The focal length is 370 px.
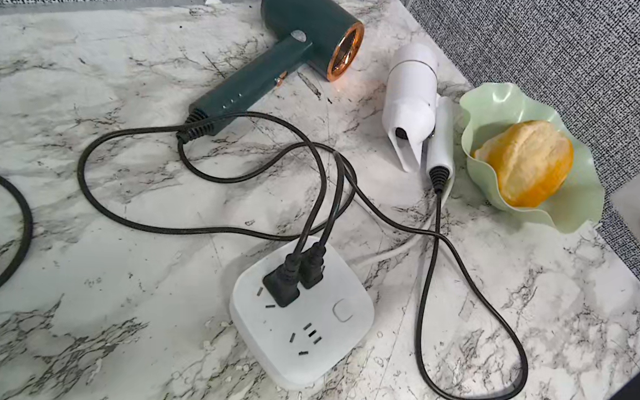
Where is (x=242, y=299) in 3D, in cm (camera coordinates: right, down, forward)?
(-5.5, 7.0, 28.2)

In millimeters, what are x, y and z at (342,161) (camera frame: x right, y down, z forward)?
(28, -38, 409)

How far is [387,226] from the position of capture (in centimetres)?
39.4

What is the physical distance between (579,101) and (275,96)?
45.8cm

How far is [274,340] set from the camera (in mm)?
272

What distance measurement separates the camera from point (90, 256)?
299 millimetres

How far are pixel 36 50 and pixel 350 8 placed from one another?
400 millimetres

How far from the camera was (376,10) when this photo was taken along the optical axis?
612 mm

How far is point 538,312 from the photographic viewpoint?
0.391 metres

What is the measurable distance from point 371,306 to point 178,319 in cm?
15.0

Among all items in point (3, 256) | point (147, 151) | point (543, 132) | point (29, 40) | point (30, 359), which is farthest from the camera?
point (543, 132)

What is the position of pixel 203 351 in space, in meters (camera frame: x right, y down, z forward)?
(-0.084, 0.106, 0.284)

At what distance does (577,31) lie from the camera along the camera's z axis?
50.9cm

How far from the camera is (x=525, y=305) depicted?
1.279ft

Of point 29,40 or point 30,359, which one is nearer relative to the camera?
point 30,359

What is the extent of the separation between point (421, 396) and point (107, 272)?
26.7 cm

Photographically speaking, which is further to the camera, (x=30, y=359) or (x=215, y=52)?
(x=215, y=52)

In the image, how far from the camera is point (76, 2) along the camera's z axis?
0.427 m

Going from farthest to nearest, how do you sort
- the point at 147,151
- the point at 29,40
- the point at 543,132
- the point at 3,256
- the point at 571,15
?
1. the point at 571,15
2. the point at 543,132
3. the point at 29,40
4. the point at 147,151
5. the point at 3,256

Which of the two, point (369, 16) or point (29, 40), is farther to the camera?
point (369, 16)

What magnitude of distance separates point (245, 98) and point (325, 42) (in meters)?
0.119

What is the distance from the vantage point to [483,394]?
32.3cm

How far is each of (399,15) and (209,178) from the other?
1.482 feet
